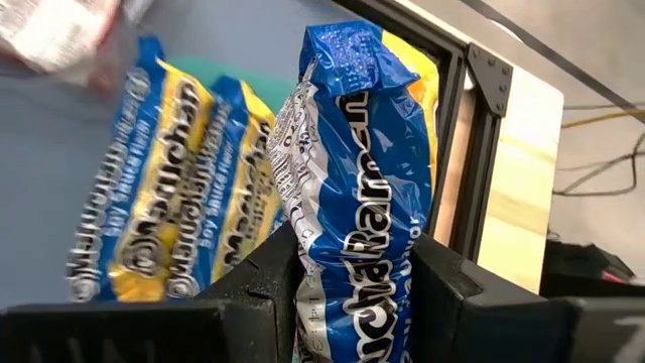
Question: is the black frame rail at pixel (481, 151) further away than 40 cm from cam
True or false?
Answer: False

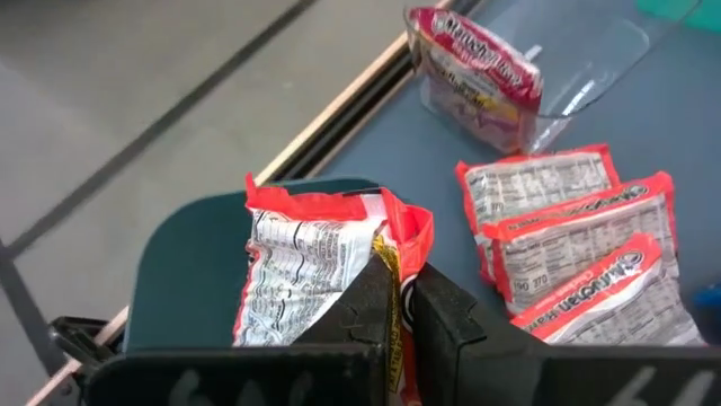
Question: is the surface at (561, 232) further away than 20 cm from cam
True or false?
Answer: True

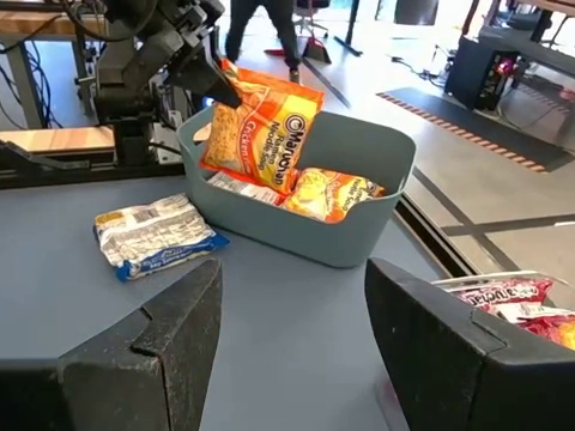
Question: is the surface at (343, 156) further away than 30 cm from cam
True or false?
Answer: True

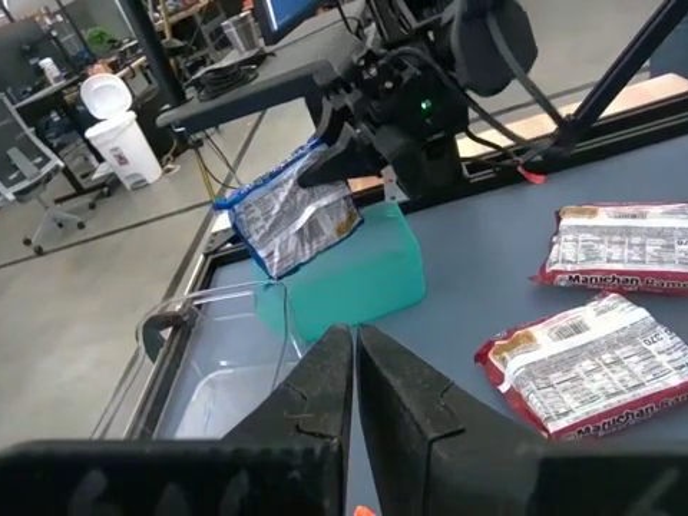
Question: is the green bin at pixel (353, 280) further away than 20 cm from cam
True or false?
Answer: True

